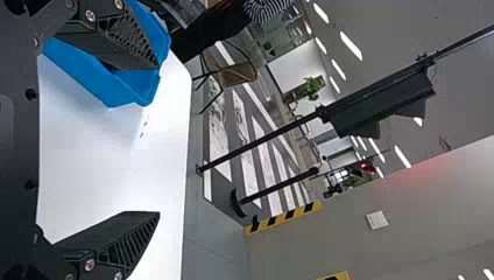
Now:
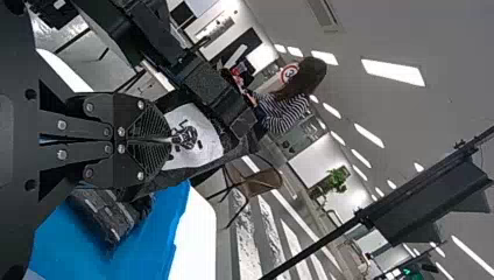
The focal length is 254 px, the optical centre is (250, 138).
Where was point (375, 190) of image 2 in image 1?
hidden
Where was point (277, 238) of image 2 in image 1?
[246, 131]
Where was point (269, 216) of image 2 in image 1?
[241, 111]
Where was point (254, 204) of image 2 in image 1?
[228, 98]
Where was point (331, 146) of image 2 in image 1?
[313, 54]
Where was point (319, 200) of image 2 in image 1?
[291, 105]
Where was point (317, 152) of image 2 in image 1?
[298, 58]
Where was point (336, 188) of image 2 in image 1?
[309, 96]
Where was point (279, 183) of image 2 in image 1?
[253, 77]
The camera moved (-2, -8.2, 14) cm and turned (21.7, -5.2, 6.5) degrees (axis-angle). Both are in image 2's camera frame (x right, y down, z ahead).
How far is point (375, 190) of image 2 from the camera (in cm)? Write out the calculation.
Match in image 1: hidden, so can't triangulate
Depth by eye ≈ 548.6 cm
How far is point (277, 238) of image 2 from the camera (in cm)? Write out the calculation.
Match in image 1: (246, 131)
Lens distortion: small
With the camera's turn undone = (246, 131) rotated by (-21.7, 5.2, -6.5) degrees = (275, 230)
Disparity in y = 230 − 238 = -8 px, too small to triangulate
Depth by eye ≈ 382.1 cm
